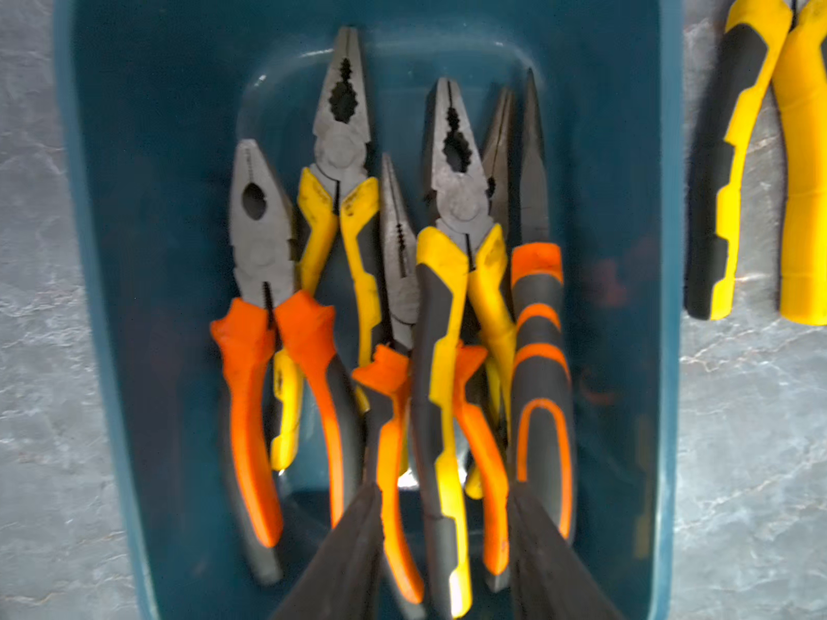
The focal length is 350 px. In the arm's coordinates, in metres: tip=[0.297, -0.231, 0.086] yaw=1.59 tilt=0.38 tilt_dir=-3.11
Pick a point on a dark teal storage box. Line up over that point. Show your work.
Dark teal storage box: at (96, 268)
Going straight down, the gripper lands at: (437, 471)
Offset right in the picture ≈ -0.098 m
Offset up in the picture ≈ 0.061 m
Picture right, in the arm's axes = (cos(yaw), sin(yaw)) = (cos(1.59), sin(1.59)) = (-0.019, 1.000)
Picture up, in the arm's axes = (-sin(yaw), cos(yaw)) = (-1.000, -0.019)
Move = offset right × picture right + offset up × picture up = -0.098 × (-0.019, 1.000) + 0.061 × (-1.000, -0.019) = (-0.059, -0.099) m
Goal = tip + move = (0.297, -0.231) + (-0.059, -0.099) = (0.238, -0.330) m
Distance to move = √((-0.059)² + (-0.099)²) = 0.115 m
Already lined up (within 0.02 m)? 0.115 ≥ 0.02, so no
